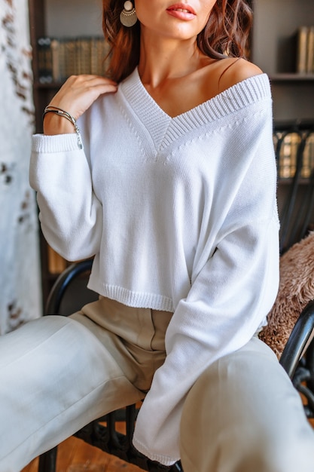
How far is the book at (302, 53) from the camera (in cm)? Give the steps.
Endpoints: (303, 26), (300, 74)
Actual span ~ 23.5 cm
Span in the image = sqrt((303 - 300)**2 + (74 - 26)**2) = 48 px
Focal length ~ 510 px
Distance = focal length * actual span / span in the image = 510 * 23.5 / 48 = 249.7 cm
